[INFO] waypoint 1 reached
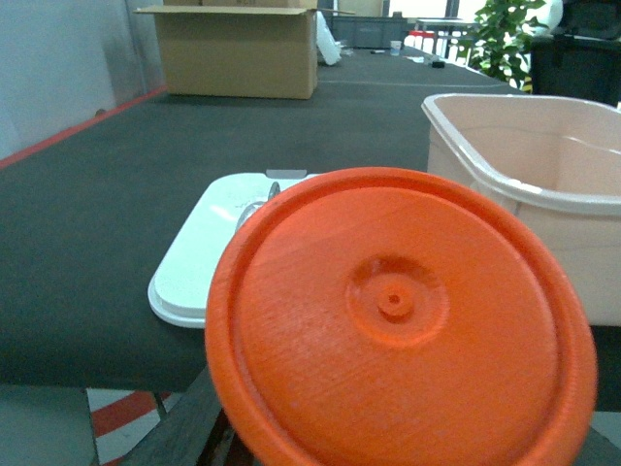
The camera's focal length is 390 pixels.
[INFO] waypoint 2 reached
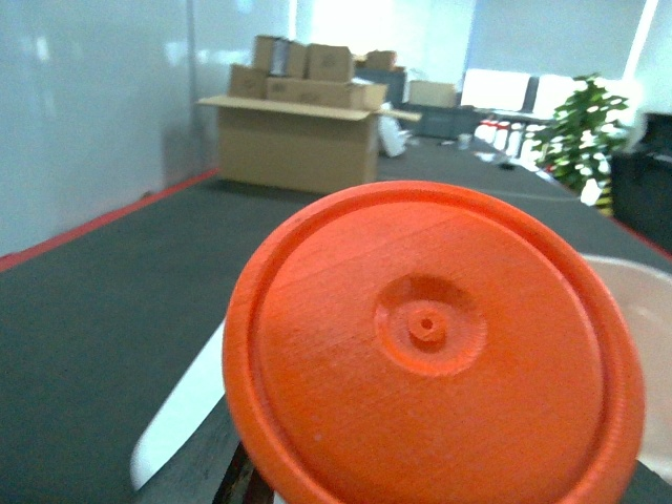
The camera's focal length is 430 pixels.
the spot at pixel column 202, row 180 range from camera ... 52 inches
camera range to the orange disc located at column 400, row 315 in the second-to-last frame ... 3 inches
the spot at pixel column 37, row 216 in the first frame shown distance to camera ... 21 inches
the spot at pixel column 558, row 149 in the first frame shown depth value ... 21 inches
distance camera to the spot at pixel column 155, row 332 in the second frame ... 22 inches
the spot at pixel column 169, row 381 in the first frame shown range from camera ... 14 inches
